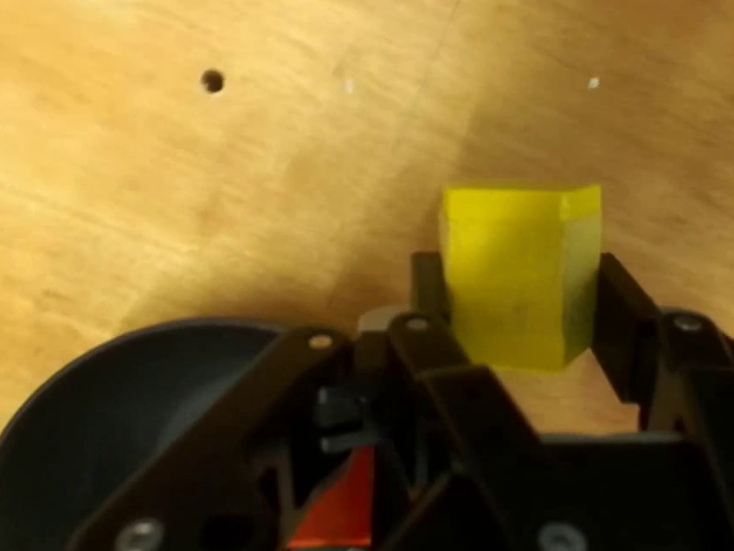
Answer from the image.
- the yellow block at pixel (513, 282) grip opening: 1.5 inches.
- the yellow block at pixel (513, 282) camera range: 5.9 inches.
